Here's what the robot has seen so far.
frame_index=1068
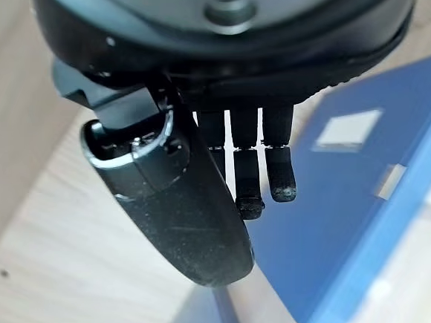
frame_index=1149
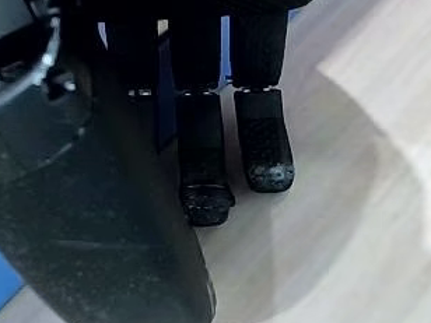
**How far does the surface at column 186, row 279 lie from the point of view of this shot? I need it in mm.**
86

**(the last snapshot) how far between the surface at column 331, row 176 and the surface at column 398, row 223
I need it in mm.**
28

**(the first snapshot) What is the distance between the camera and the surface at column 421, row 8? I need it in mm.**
273

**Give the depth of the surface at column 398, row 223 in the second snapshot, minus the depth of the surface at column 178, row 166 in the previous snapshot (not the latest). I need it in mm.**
75

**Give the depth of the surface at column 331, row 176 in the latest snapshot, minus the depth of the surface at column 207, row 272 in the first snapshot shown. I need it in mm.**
68

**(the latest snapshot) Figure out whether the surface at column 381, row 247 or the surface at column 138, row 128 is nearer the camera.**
surface at column 138, row 128

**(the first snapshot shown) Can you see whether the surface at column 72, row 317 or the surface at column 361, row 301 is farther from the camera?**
surface at column 72, row 317

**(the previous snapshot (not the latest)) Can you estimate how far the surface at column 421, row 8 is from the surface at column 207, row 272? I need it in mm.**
397

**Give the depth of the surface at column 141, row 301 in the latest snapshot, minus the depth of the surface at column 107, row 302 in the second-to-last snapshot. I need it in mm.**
-295

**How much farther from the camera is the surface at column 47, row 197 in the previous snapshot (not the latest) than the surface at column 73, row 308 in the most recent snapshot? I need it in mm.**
273

